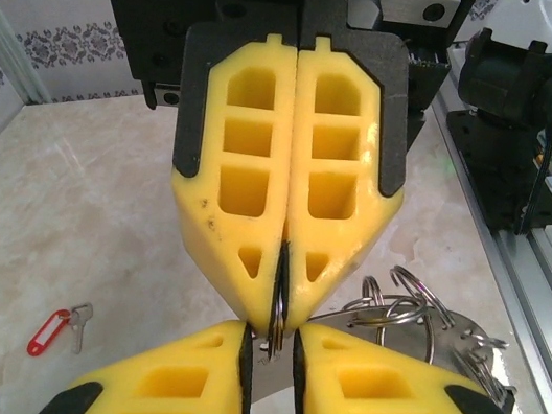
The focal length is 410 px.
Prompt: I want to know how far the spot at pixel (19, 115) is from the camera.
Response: around 73 centimeters

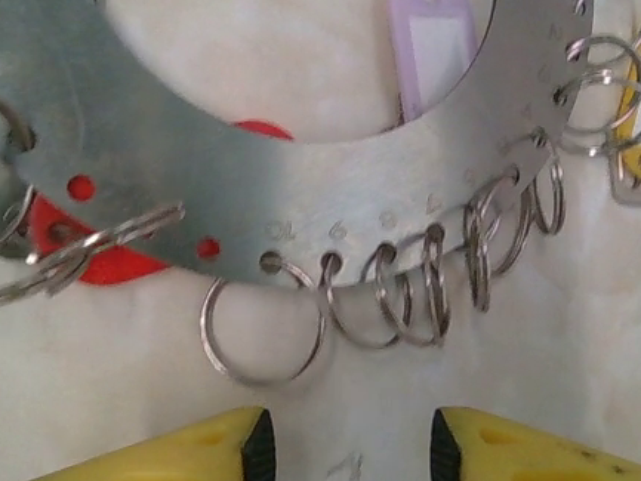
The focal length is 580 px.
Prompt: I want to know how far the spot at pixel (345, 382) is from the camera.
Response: around 12 centimeters

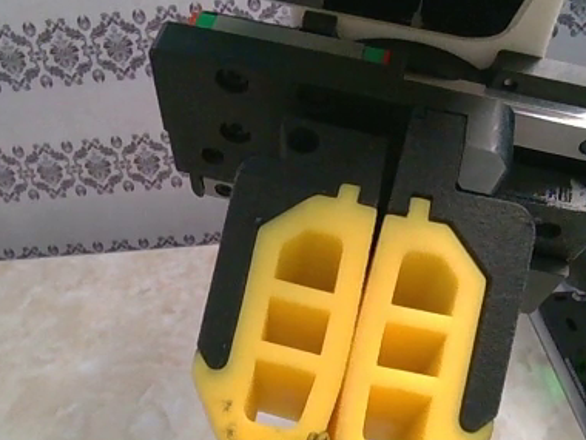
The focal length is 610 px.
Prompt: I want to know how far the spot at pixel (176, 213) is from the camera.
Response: around 74 centimeters

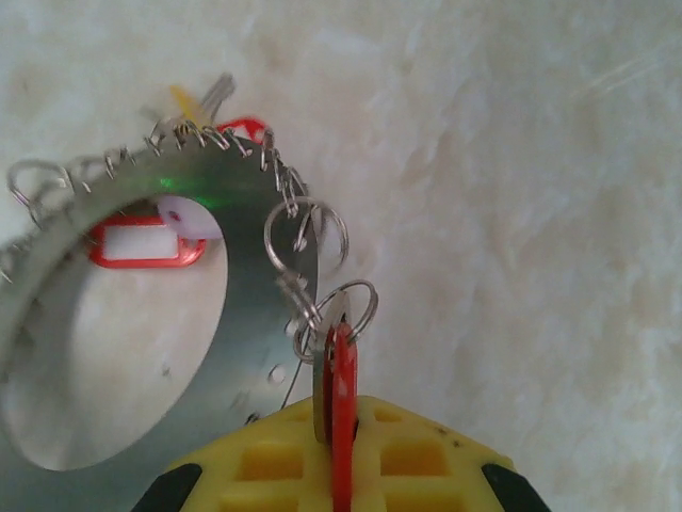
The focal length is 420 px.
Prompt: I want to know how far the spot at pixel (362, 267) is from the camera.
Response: around 23 centimeters

